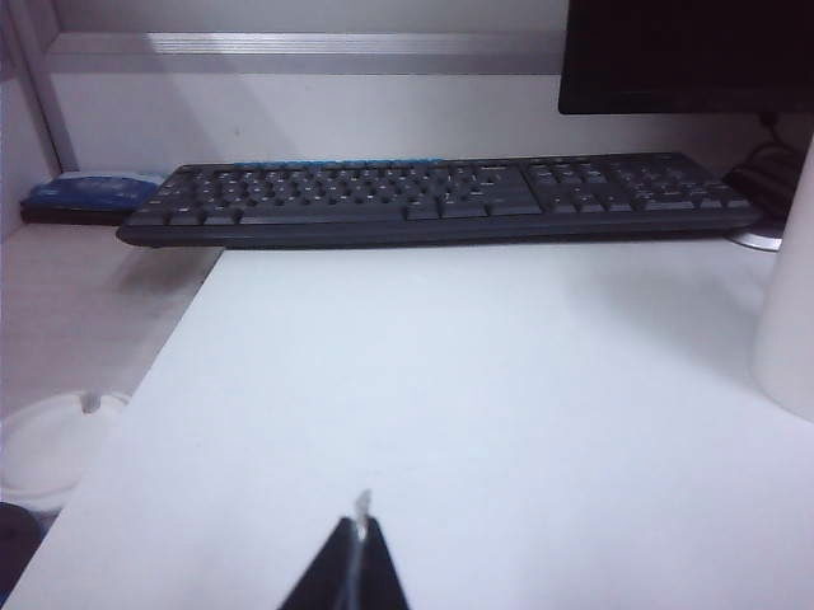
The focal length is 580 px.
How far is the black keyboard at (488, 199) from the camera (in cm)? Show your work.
Actual size ≈ 42.7 cm
Opposite edges: (139, 208), (738, 194)
Size in the image = √((738 - 139)² + (208 - 194)²) = 599 px
Distance from the camera = focal length × actual size / size in the image = 580 × 42.7 / 599 = 41.3 cm
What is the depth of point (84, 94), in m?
0.581
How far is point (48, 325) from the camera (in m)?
0.414
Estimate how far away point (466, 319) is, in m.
0.331
